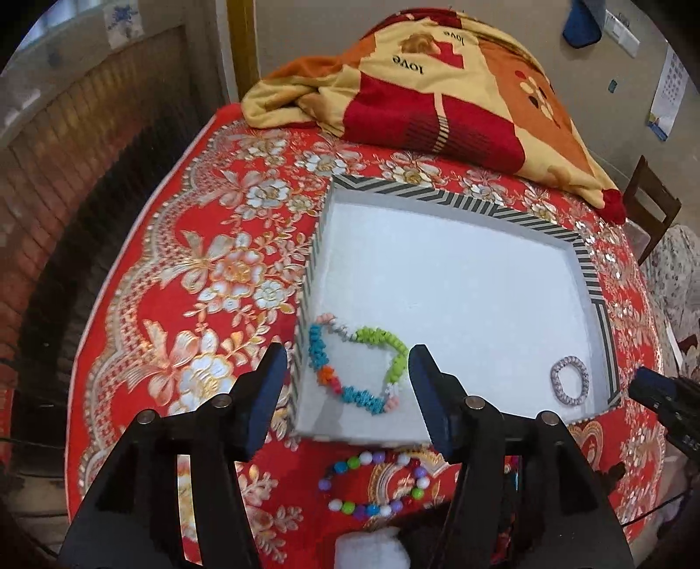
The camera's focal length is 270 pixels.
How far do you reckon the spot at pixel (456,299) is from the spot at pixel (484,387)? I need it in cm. 8.3
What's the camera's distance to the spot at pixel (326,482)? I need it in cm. 15.0
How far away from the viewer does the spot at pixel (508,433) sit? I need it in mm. 64
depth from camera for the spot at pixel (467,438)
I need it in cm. 6.5
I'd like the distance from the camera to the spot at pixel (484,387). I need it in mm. 194
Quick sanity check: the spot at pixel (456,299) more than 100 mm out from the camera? yes
